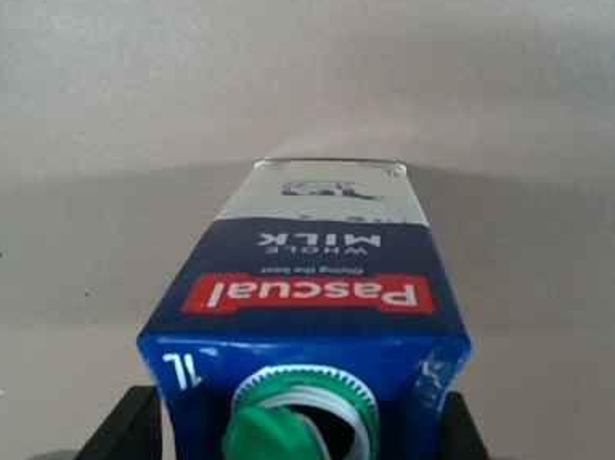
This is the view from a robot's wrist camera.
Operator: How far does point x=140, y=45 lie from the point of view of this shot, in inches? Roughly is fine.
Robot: 12 in
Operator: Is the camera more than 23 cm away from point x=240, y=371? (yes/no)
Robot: no
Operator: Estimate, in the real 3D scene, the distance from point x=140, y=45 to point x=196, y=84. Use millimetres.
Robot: 32 mm
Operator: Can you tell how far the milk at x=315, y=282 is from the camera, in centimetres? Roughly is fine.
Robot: 15 cm
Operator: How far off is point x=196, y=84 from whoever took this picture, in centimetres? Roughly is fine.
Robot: 30 cm
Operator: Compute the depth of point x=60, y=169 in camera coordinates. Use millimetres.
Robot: 315 mm
